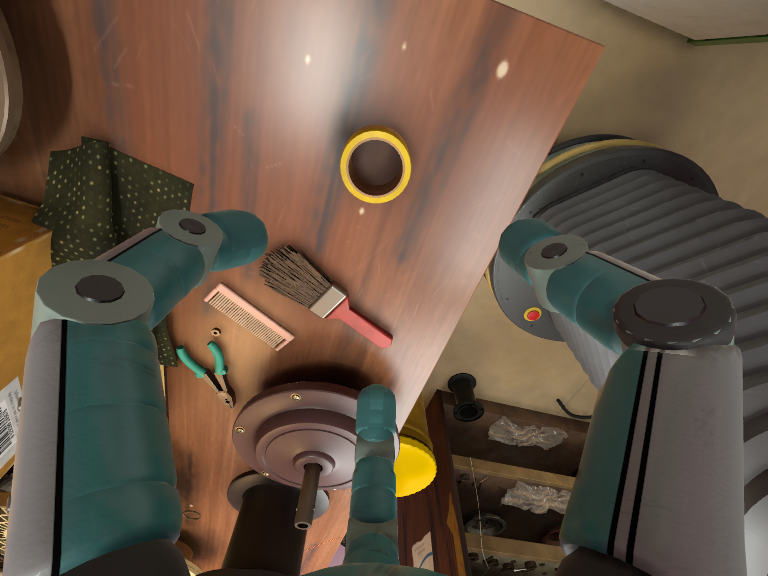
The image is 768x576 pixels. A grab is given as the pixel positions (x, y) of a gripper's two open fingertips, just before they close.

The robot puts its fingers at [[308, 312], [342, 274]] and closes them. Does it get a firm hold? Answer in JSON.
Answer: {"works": true}

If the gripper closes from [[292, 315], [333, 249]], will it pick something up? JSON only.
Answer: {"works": true}

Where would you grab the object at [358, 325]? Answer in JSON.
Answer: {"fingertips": [[317, 320], [351, 276]]}

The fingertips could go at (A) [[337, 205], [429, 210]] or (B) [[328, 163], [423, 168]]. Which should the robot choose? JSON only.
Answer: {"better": "B", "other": "slips"}

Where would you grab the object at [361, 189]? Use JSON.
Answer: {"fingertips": [[326, 155], [425, 167]]}

